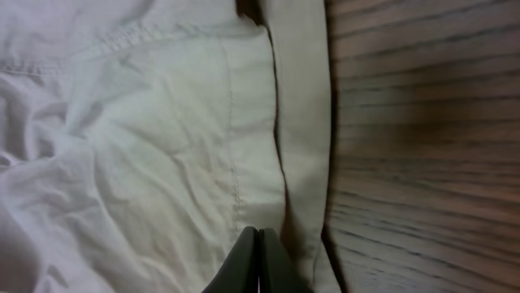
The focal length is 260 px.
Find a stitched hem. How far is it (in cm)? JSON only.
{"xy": [253, 122], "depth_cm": 15.0}
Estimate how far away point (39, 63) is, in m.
0.25
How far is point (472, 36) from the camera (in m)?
0.10
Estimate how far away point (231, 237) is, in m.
0.16
